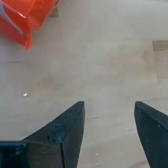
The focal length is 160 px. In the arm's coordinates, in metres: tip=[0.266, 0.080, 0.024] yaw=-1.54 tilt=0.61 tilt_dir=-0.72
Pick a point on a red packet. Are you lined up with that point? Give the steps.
Red packet: pixel (9, 7)
Going straight down, the gripper lands at: (90, 105)
Gap right in the image ≈ -0.062 m
Gap up in the image ≈ 0.059 m
Image right, in the arm's axes = (cos(yaw), sin(yaw)) = (cos(-1.54), sin(-1.54)) = (0.031, -1.000)
Image up, in the arm's axes = (-sin(yaw), cos(yaw)) = (1.000, 0.031)
Move = gap right × image right + gap up × image up = -0.062 × (0.031, -1.000) + 0.059 × (1.000, 0.031) = (0.057, 0.064) m
New position = tip + move = (0.266, 0.080) + (0.057, 0.064) = (0.323, 0.144) m
Distance to move = √(0.057² + 0.064²) = 0.086 m
Lined up (within 0.02 m)? 0.086 ≥ 0.02, so no
